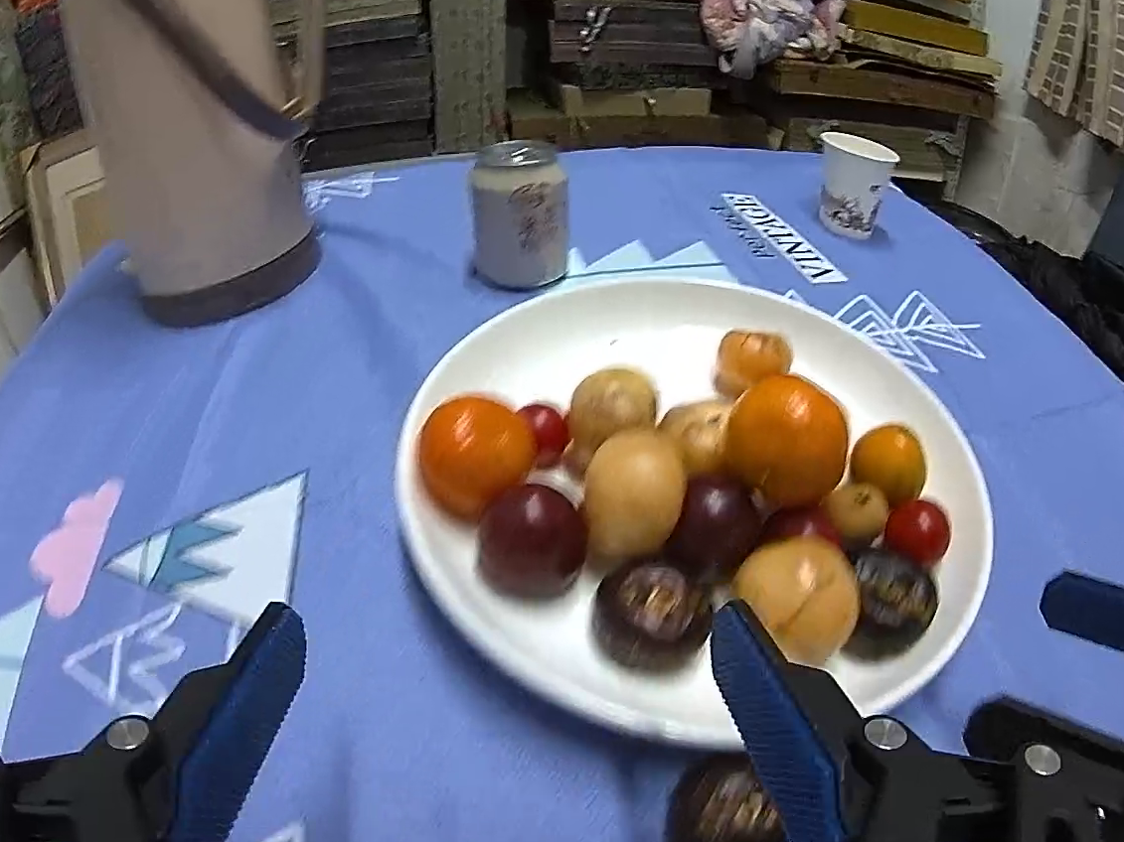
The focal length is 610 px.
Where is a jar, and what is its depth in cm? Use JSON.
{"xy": [520, 213], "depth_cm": 36.2}
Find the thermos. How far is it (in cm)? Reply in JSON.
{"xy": [190, 70], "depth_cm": 28.8}
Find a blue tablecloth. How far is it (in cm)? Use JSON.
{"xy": [329, 407], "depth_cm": 32.1}
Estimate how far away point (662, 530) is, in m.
0.201
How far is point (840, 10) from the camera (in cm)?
100.2
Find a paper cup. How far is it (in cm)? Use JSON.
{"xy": [856, 184], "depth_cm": 42.6}
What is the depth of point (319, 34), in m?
0.350
